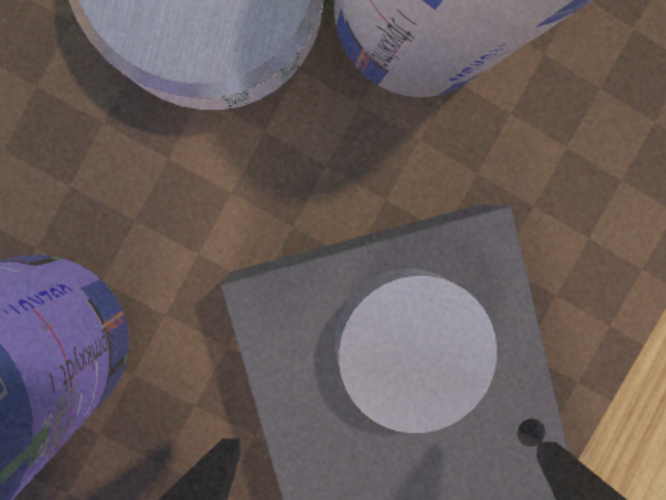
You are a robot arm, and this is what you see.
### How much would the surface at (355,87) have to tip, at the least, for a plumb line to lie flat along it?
Approx. 90°

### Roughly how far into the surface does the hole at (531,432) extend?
Approx. 1.4 cm

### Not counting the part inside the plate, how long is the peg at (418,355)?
Approx. 1.9 cm

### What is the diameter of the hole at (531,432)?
Approx. 1.0 cm

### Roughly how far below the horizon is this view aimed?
Approx. 84°

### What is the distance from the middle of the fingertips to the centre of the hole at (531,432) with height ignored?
Approx. 6.1 cm

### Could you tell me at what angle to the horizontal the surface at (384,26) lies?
Approx. 90°

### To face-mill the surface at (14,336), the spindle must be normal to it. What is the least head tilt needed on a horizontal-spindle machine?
Approx. 0°

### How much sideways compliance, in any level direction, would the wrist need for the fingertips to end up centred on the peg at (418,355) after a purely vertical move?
Approx. 2.3 cm

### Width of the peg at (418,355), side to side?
Approx. 5.0 cm

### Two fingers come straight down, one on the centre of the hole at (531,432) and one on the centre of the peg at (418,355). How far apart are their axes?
Approx. 5.6 cm

